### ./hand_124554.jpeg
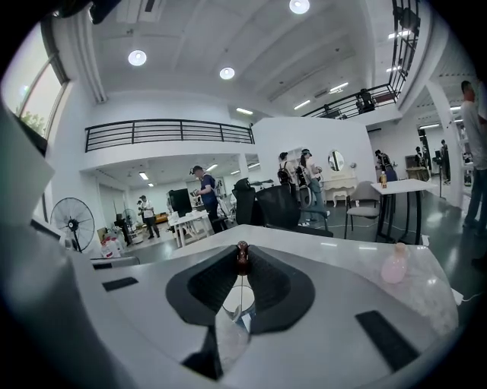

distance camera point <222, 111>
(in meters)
4.03
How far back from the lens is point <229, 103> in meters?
4.12
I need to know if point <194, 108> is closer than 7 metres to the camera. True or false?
True.
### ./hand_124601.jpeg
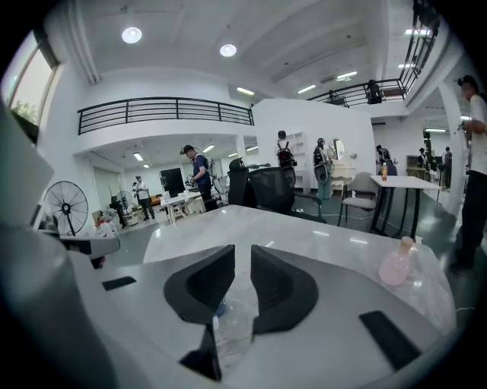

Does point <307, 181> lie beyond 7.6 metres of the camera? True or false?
False.
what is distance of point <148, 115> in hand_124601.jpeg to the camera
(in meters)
2.21
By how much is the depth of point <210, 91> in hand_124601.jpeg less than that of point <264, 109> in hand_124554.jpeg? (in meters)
2.11
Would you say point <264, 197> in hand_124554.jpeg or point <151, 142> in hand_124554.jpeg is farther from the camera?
point <151, 142> in hand_124554.jpeg
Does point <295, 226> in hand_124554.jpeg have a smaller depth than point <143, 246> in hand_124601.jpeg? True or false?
True.
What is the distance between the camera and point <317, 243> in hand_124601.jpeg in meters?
0.30
